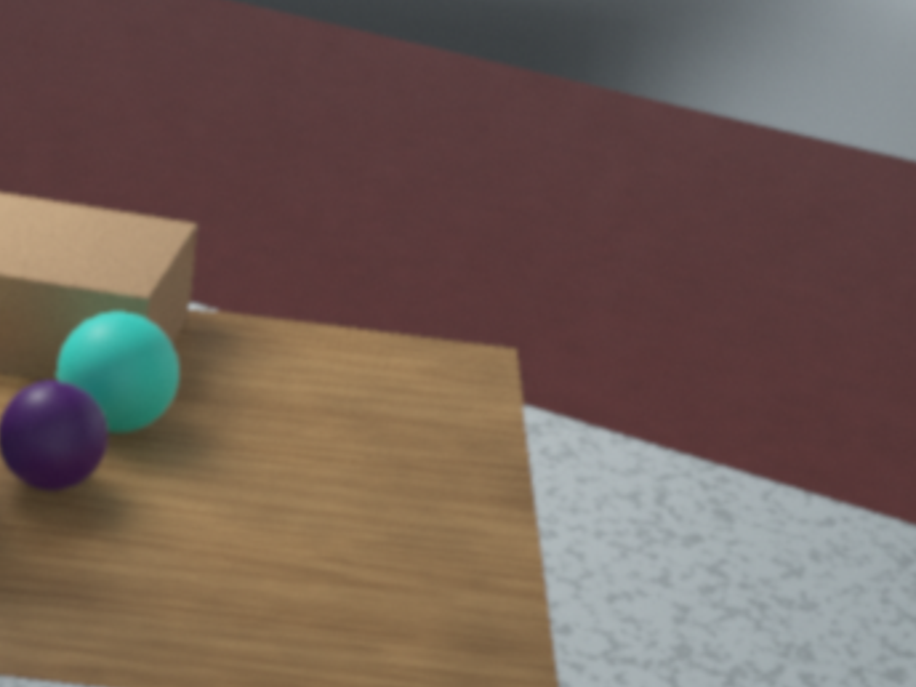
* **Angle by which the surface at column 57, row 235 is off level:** 0°
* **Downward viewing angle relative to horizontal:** 23°
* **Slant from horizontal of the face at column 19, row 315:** 90°
